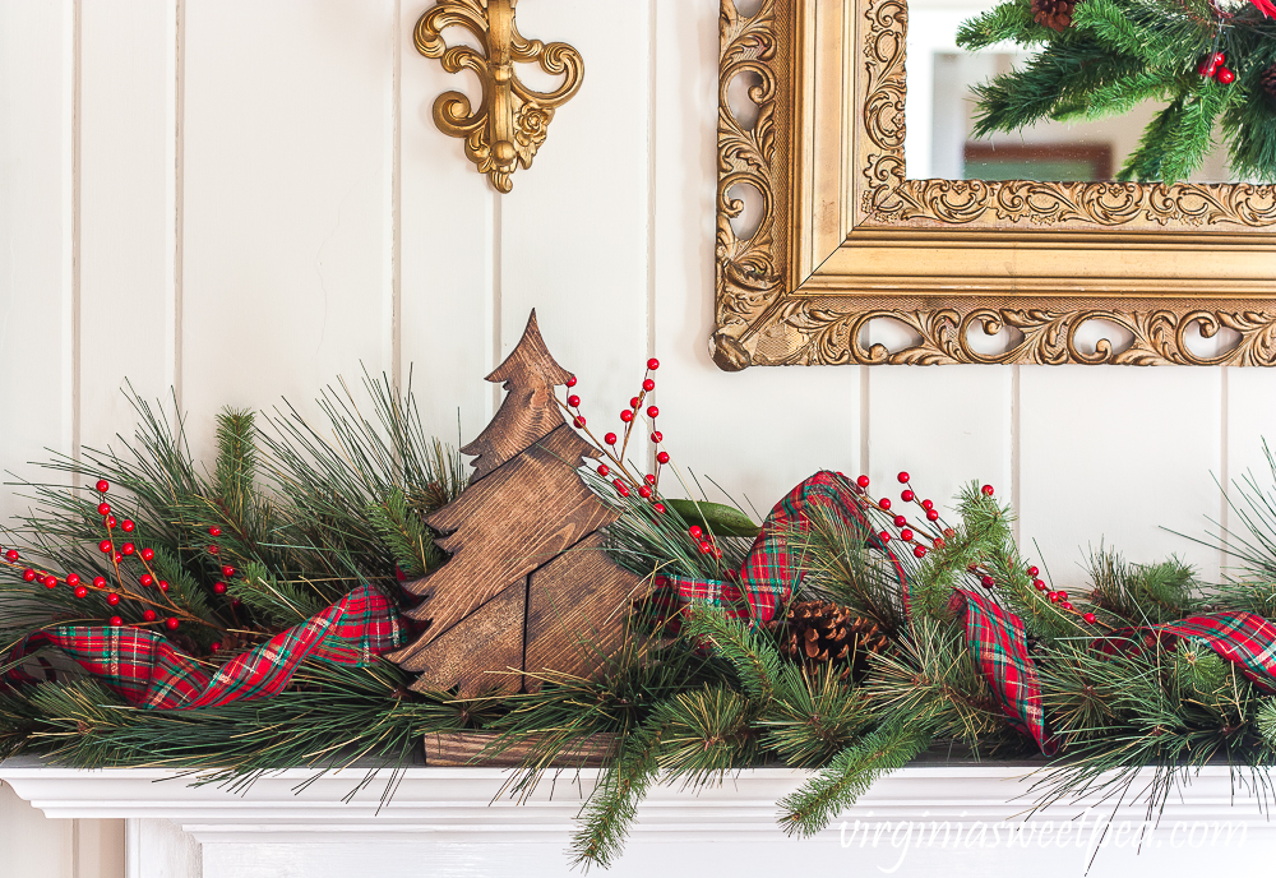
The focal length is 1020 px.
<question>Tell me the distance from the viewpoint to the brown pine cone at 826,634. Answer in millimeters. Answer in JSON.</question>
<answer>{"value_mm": 795}</answer>
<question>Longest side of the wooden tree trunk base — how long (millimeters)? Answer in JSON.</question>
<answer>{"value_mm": 139}</answer>
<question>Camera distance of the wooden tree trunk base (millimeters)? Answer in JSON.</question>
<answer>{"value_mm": 760}</answer>
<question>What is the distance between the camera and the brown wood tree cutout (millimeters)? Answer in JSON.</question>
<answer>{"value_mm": 785}</answer>
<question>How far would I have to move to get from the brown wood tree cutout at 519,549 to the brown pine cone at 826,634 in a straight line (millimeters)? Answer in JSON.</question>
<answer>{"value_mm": 247}</answer>
